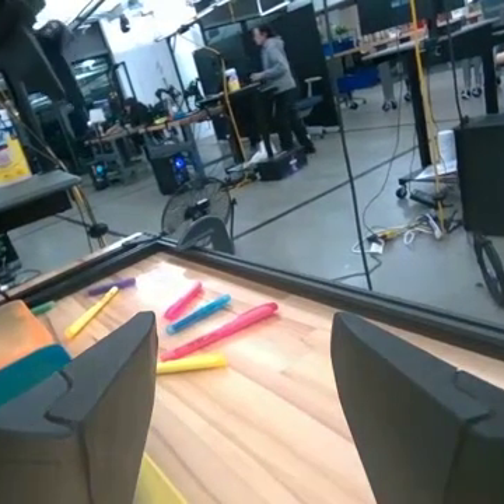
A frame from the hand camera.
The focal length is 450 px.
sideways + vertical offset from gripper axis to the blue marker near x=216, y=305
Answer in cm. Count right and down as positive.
[0.3, 19.5]

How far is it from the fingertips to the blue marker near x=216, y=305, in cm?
44.0

